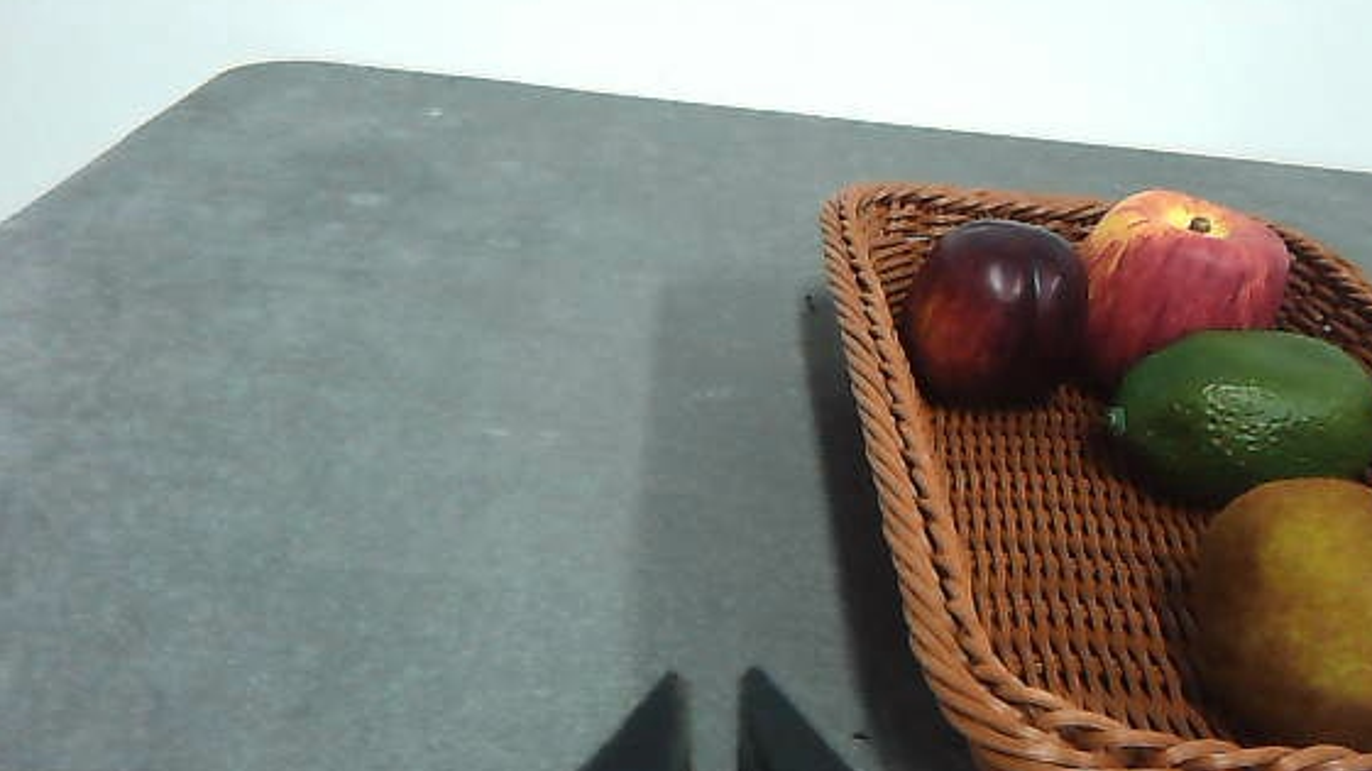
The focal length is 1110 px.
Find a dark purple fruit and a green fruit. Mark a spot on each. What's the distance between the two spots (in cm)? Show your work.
Dark purple fruit: at (996, 304), depth ≈ 36.9 cm
Green fruit: at (1248, 407), depth ≈ 33.1 cm
Difference in the image plane ≈ 7.4 cm
Depth difference = 36.9 − 33.1 = 3.8 cm
Straight-line distance = √(difference in the image plane² + depth difference²) = √(7.4² + 3.8²) = 8.3 cm
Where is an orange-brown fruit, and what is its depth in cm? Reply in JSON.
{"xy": [1334, 615], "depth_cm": 25.4}
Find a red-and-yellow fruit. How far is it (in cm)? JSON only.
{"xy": [1184, 272], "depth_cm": 37.1}
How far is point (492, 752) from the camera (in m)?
0.259
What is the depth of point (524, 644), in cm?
29.0
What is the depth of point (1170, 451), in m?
0.342
